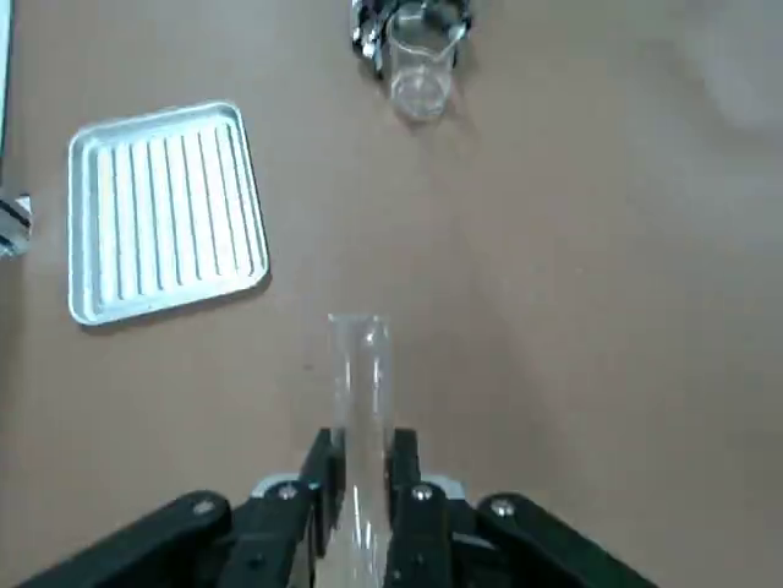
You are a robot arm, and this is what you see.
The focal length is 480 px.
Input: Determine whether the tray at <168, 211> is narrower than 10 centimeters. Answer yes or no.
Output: No.
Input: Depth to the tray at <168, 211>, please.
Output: 51.8 centimeters.
